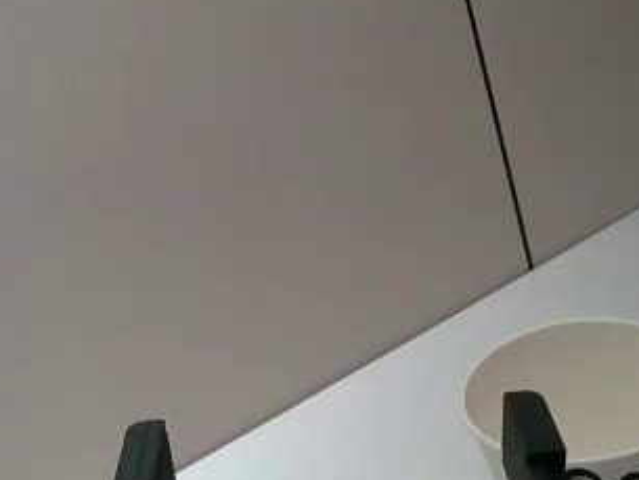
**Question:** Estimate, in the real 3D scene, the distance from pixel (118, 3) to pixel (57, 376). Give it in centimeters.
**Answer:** 21.1 cm

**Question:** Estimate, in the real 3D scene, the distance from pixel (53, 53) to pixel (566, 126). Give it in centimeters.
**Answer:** 37.1 cm

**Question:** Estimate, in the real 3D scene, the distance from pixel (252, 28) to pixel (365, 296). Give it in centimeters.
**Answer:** 19.2 cm

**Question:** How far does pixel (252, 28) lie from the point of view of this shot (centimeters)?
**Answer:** 48.0 cm

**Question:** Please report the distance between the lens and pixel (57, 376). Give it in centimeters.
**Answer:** 46.9 cm

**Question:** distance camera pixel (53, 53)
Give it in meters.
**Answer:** 0.431 m

